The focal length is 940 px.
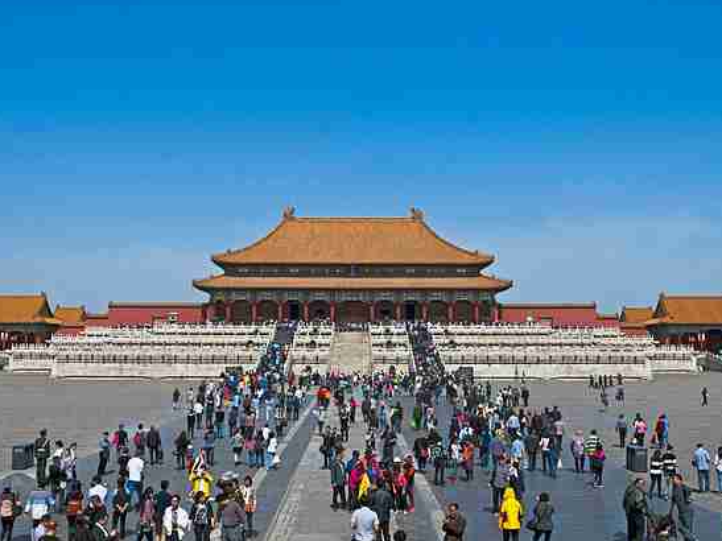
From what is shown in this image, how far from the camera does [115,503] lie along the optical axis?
608 inches

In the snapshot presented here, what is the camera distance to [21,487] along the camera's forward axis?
16715mm

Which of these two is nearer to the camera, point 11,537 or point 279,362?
point 11,537

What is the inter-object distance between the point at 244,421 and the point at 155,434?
302 cm

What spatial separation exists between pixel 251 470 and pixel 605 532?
9445mm

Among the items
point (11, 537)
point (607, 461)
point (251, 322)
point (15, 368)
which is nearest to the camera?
point (11, 537)

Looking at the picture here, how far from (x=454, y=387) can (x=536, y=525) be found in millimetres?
29266

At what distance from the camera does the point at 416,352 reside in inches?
2239

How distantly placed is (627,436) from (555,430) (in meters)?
6.96

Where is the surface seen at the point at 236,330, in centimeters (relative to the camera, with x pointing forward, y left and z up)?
(6590, 871, -423)

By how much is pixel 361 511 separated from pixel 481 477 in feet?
31.5

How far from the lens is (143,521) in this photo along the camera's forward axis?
14.5 metres

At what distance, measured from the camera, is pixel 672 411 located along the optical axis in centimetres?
3666

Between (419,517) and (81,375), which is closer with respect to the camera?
(419,517)

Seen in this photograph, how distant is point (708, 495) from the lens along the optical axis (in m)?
19.7

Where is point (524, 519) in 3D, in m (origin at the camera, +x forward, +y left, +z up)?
(17.18, -2.98, -4.53)

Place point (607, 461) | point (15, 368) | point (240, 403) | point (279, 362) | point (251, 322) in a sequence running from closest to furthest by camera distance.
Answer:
point (607, 461), point (240, 403), point (279, 362), point (15, 368), point (251, 322)

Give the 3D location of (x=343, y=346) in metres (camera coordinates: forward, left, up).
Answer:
(60.14, 1.10, -4.86)

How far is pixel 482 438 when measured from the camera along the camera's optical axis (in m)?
24.0

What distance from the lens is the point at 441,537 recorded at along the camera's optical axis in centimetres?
1574

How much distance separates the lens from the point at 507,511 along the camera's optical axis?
14.4 metres

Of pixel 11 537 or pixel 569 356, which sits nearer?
pixel 11 537

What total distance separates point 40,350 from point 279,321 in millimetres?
21354
